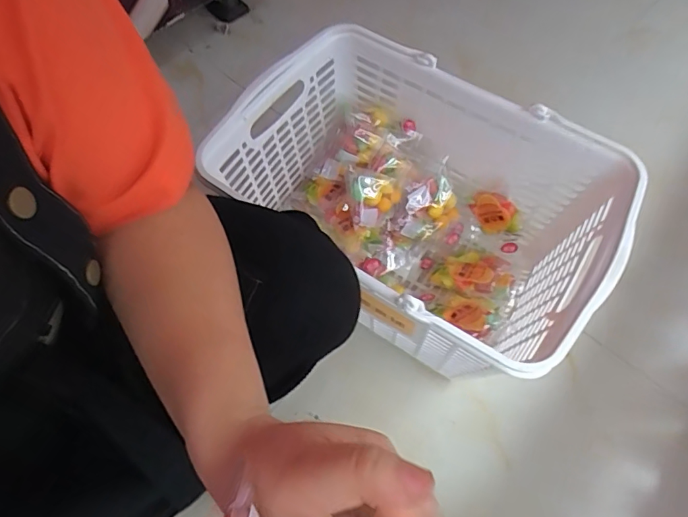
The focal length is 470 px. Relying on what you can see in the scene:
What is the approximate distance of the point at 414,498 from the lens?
166mm

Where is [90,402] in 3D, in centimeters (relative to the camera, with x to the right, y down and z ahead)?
(-18.4, 10.4, 34.3)

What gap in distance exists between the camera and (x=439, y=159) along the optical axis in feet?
2.205

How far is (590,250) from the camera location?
0.520 metres

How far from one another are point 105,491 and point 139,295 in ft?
0.552

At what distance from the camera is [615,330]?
791mm

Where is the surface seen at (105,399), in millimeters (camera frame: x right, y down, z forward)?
(-173, 103, 344)

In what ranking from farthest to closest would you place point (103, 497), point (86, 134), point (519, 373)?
point (519, 373), point (103, 497), point (86, 134)

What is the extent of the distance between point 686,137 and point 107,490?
1234 millimetres

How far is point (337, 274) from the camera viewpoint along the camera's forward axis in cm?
37.0

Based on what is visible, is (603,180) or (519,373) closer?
(519,373)

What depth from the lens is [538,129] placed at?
56.2cm

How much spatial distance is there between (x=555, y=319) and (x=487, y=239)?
0.811 ft

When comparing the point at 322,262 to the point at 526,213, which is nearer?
the point at 322,262

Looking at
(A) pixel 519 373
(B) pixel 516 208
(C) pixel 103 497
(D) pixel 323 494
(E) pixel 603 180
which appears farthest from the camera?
(B) pixel 516 208

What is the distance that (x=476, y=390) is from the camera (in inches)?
24.56

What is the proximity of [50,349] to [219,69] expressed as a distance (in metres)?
0.733

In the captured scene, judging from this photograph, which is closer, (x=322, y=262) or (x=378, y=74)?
(x=322, y=262)

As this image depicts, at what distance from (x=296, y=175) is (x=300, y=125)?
0.079 m

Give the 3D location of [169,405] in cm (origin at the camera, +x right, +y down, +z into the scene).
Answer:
(-9.4, 7.9, 25.4)

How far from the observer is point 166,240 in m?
0.277

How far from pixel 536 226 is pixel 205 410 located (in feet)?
1.834

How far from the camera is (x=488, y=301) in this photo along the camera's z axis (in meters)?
0.641
